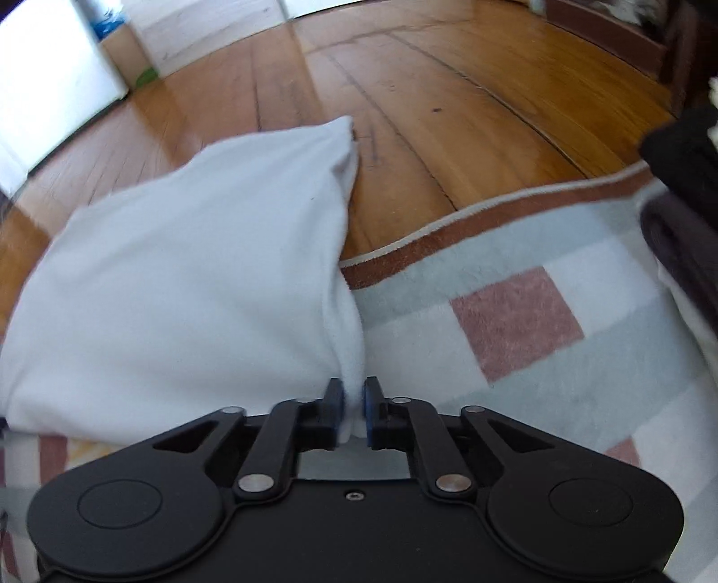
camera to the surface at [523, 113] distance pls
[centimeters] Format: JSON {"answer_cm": 27}
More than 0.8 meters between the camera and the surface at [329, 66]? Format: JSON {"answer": false}
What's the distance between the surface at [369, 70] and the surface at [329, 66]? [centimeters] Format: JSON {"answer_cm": 8}
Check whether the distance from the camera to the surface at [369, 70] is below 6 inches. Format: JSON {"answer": false}
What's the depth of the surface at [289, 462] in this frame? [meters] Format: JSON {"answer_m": 0.07}
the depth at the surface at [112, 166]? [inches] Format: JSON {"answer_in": 18}
